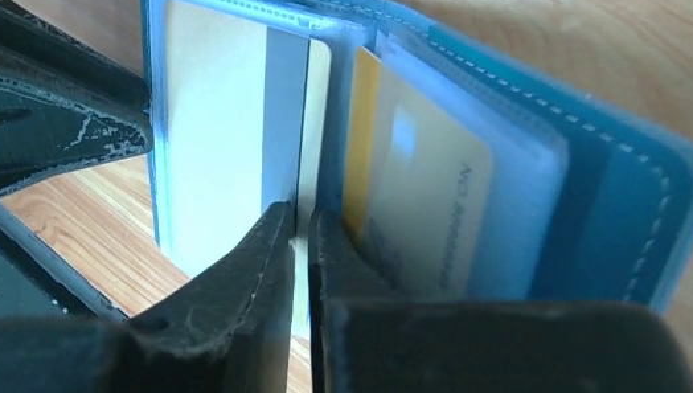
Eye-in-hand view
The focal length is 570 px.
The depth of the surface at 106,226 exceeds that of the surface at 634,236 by 0.131 meters.
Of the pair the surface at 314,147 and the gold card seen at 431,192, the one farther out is the surface at 314,147.
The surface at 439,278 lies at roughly 0.108 meters from the camera.
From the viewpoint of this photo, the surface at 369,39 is 0.122 meters away.
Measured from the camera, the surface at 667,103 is 0.104 meters away.
